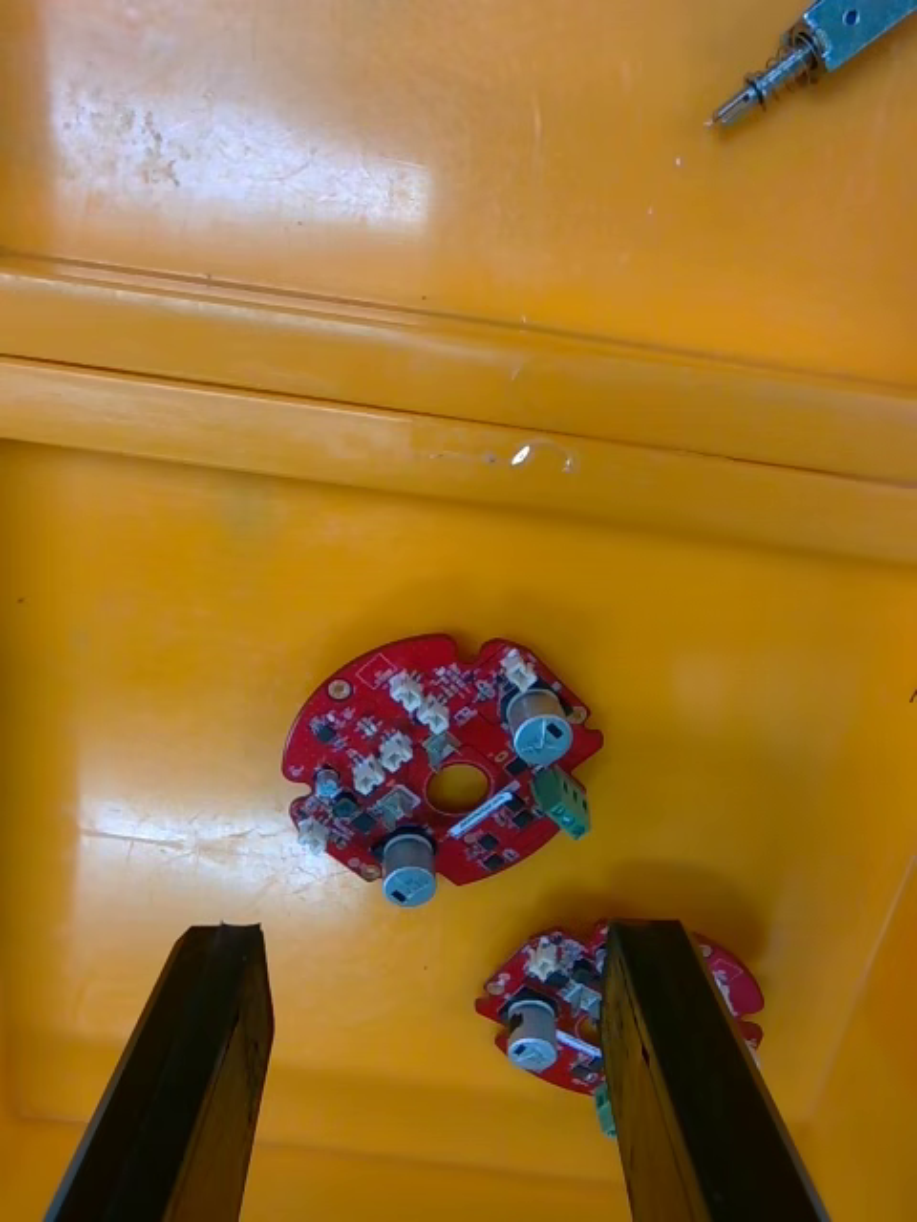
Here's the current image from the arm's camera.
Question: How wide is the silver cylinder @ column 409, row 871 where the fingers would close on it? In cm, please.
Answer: 1.5 centimeters.

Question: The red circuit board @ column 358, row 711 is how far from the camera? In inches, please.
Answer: 8.4 inches.

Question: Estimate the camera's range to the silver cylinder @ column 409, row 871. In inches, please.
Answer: 8.7 inches.

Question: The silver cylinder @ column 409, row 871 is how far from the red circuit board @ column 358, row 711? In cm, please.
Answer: 5.1 centimeters.

